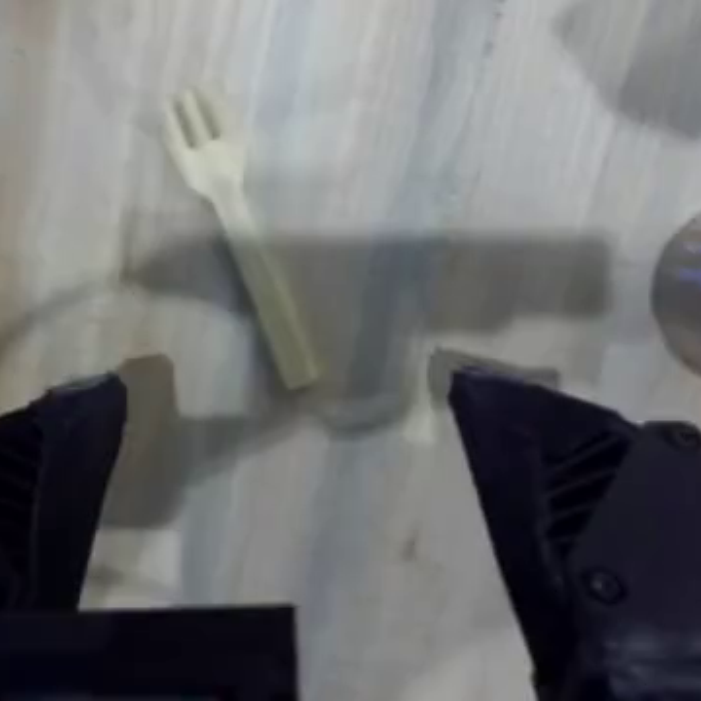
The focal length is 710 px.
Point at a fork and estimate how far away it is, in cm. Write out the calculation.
Position in the image: (242, 232)
Edges: (179, 93), (307, 385)
Size in the image = √((307 - 179)² + (385 - 93)²) = 319 px
Physical size ≈ 11.4 cm
Distance from the camera = focal length × physical size / size in the image = 710 × 11.4 / 319 = 25.4 cm
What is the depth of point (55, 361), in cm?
27.1
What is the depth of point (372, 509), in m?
0.269
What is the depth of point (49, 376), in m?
0.272
